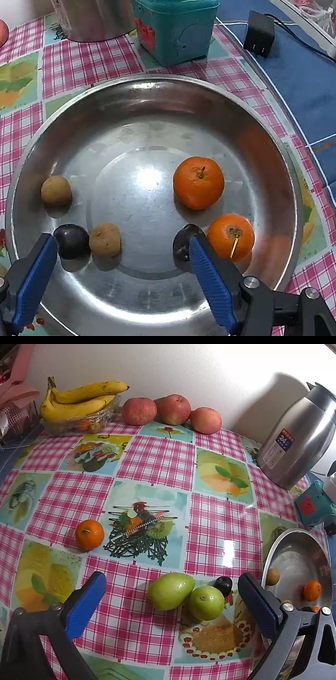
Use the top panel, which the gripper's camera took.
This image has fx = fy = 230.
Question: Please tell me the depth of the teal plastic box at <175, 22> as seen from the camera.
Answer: 18.9cm or so.

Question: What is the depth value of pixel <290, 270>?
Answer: Close to 13.5cm.

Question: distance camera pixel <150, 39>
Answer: It's about 22.6cm away.

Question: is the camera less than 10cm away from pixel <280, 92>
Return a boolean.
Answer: false

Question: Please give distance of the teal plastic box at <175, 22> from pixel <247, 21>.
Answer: The distance is about 20.2cm.

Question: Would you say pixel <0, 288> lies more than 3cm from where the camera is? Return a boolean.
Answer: true

